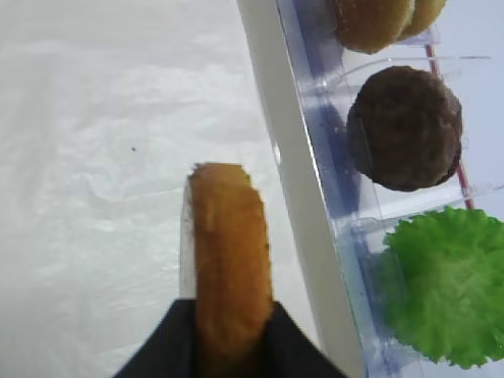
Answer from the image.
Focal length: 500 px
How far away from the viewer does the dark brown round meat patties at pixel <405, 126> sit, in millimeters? 340 mm, roughly.
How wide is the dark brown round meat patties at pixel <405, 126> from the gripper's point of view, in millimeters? 85 mm or so.
